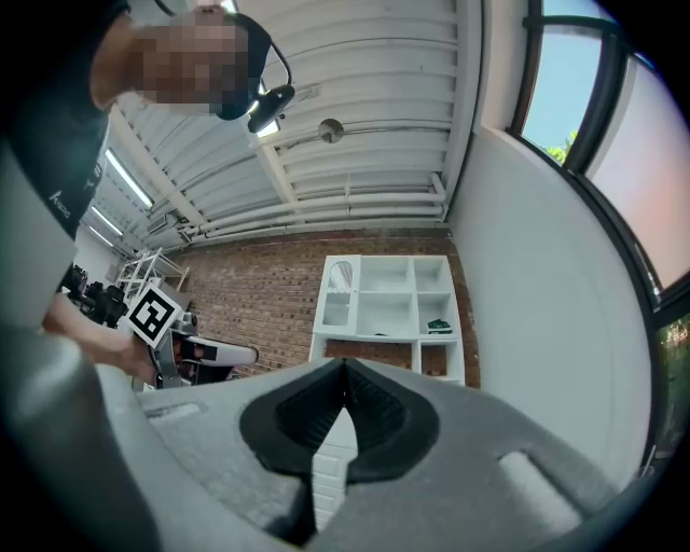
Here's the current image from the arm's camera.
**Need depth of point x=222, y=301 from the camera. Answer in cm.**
181.8

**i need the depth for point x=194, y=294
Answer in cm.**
198.6

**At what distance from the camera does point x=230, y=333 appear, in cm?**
156.9

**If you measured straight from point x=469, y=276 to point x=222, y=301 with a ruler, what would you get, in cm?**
287.3

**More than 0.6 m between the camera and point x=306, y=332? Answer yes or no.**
Yes

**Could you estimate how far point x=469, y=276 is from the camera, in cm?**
136.7

